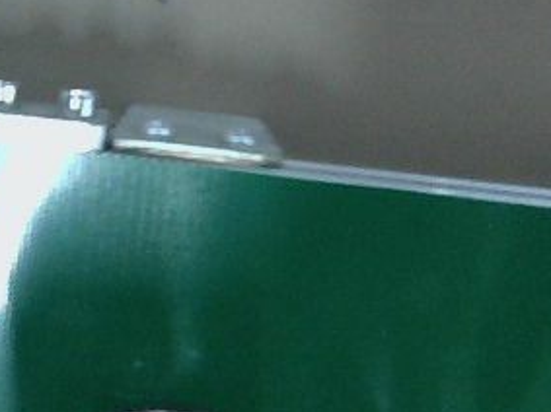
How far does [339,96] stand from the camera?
0.237 m

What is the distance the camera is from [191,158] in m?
0.169

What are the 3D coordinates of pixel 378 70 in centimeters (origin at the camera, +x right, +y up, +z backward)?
(2.7, 3.5, -23.6)

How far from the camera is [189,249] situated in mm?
173

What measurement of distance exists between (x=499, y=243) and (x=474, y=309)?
1.4 cm

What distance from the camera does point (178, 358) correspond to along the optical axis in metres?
0.176

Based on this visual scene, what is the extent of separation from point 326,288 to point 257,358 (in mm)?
19

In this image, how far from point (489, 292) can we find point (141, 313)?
68mm

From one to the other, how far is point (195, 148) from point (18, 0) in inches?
3.39

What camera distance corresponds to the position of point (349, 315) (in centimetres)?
17.8

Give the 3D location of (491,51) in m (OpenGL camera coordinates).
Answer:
(0.056, 0.040, -0.238)

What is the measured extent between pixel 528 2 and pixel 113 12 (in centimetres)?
10.6

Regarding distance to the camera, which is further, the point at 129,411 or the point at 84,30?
the point at 84,30

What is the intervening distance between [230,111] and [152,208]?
7.1 centimetres

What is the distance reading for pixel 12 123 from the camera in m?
0.162

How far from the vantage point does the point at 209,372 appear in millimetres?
177

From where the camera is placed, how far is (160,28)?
230 mm

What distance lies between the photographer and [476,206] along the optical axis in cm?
17.7

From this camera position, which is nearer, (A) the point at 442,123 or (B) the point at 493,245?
(B) the point at 493,245

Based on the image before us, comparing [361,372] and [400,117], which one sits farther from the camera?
[400,117]

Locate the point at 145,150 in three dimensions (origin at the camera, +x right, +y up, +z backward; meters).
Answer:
(-0.025, 0.010, -0.169)
